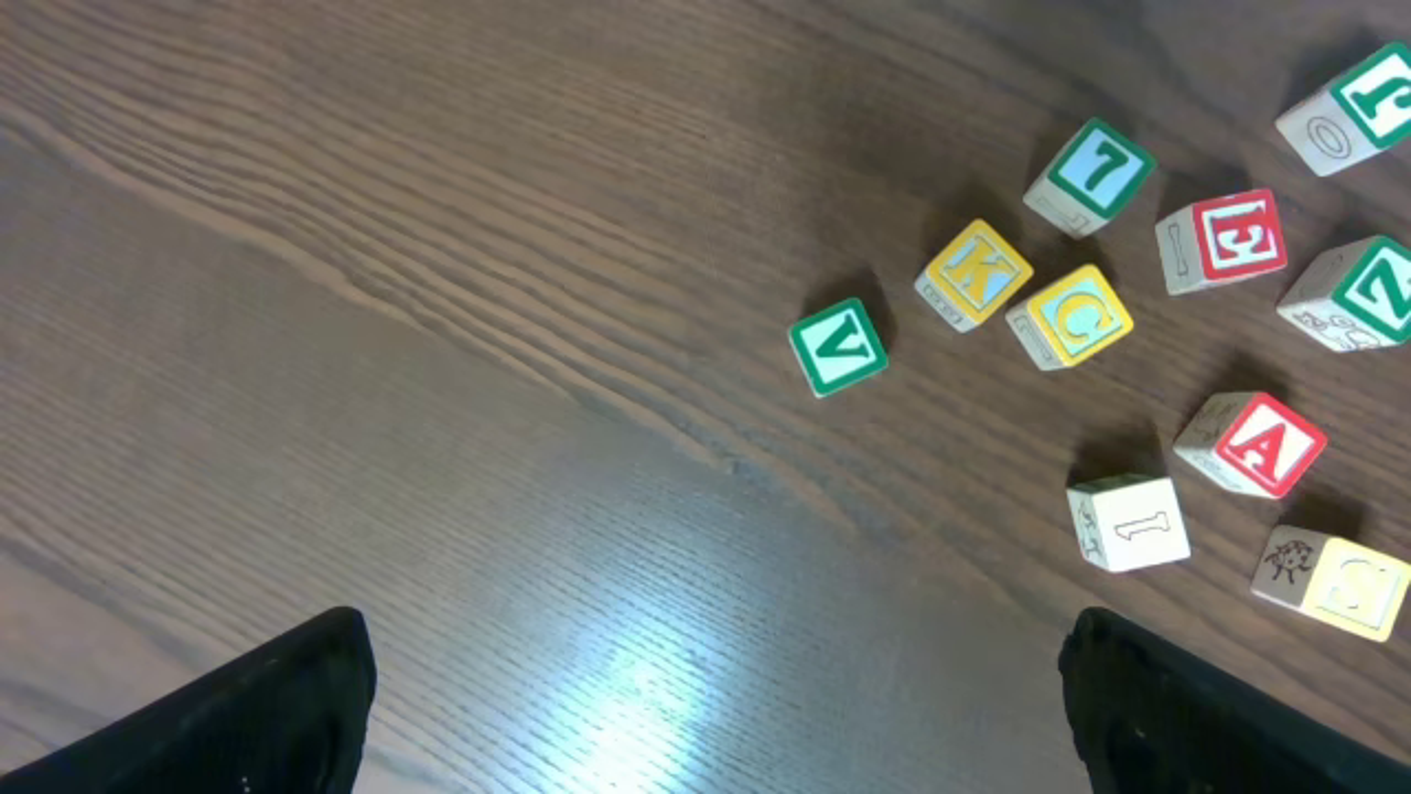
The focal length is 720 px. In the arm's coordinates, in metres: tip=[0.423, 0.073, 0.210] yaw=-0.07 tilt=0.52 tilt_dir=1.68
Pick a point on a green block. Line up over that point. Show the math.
Green block: pixel (834, 340)
Where the gripper would land: (757, 503)
Gap right in the image ~ 0.030 m
Gap up in the image ~ 0.067 m
Image right, in the arm's axes = (cos(yaw), sin(yaw)) = (cos(-0.07), sin(-0.07)) = (0.998, -0.070)
Image up, in the arm's axes = (-sin(yaw), cos(yaw)) = (0.070, 0.998)
Move = gap right * image right + gap up * image up = 0.030 * (0.998, -0.070) + 0.067 * (0.070, 0.998) = (0.035, 0.065) m
Target = tip + move = (0.423, 0.073) + (0.035, 0.065) = (0.458, 0.138) m
Length of the move = sqrt(0.035**2 + 0.065**2) = 0.074 m
Lined up before the move (within 0.02 m)? 0.074 >= 0.02, so no
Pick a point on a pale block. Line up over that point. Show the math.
Pale block: pixel (1129, 521)
Where the gripper would land: (757, 503)
Gap right in the image ~ 0.139 m
Gap up in the image ~ -0.001 m
Image right, in the arm's axes = (cos(yaw), sin(yaw)) = (cos(-0.07), sin(-0.07)) = (0.998, -0.070)
Image up, in the arm's axes = (-sin(yaw), cos(yaw)) = (0.070, 0.998)
Move = gap right * image right + gap up * image up = 0.139 * (0.998, -0.070) + (-0.001) * (0.070, 0.998) = (0.139, -0.011) m
Target = tip + move = (0.423, 0.073) + (0.139, -0.011) = (0.562, 0.062) m
Length of the move = sqrt(0.139**2 + (-0.011)**2) = 0.139 m
Lined up before the move (within 0.02 m)? 0.139 >= 0.02, so no
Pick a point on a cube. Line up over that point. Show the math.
Cube: pixel (1094, 175)
Where the gripper would land: (757, 503)
Gap right in the image ~ 0.127 m
Gap up in the image ~ 0.129 m
Image right, in the arm's axes = (cos(yaw), sin(yaw)) = (cos(-0.07), sin(-0.07)) = (0.998, -0.070)
Image up, in the arm's axes = (-sin(yaw), cos(yaw)) = (0.070, 0.998)
Move = gap right * image right + gap up * image up = 0.127 * (0.998, -0.070) + 0.129 * (0.070, 0.998) = (0.136, 0.120) m
Target = tip + move = (0.423, 0.073) + (0.136, 0.120) = (0.559, 0.193) m
Length of the move = sqrt(0.136**2 + 0.120**2) = 0.181 m
Lined up before the move (within 0.02 m)? 0.181 >= 0.02, so no
